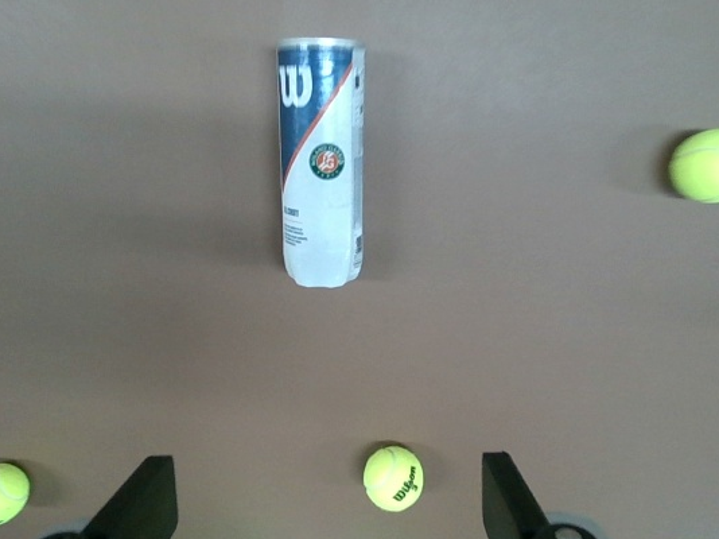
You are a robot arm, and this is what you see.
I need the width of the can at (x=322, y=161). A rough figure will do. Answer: roughly 0.07 m
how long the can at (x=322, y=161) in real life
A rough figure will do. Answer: roughly 0.21 m
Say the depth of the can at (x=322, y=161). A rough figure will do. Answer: roughly 0.43 m
